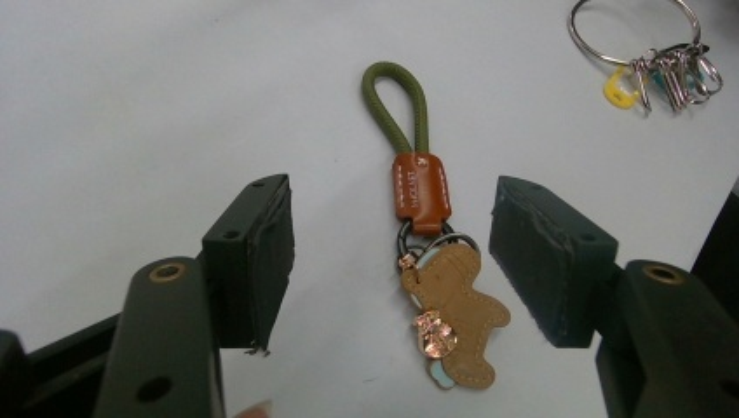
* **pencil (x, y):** No pencil visible
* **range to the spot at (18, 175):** 146 mm
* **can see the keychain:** Yes
